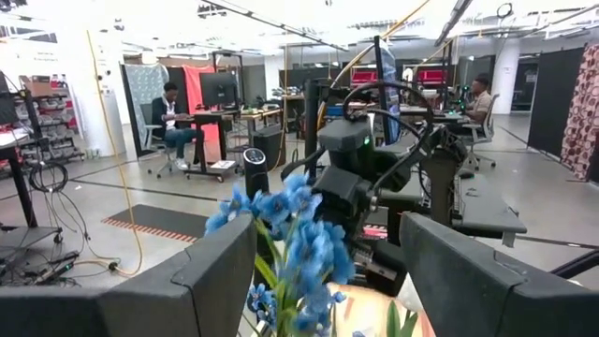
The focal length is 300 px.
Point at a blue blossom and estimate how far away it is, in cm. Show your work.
Location: (273, 204)
Endpoints: (271, 195), (275, 223)
Size in the image = √((275 - 271)² + (223 - 195)²) = 28 px
True size ≈ 2.3 cm
Distance = focal length · true size / size in the image = 300 · 2.3 / 28 = 24.6 cm
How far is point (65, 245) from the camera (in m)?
2.647
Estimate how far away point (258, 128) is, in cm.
494.7
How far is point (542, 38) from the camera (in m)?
4.799
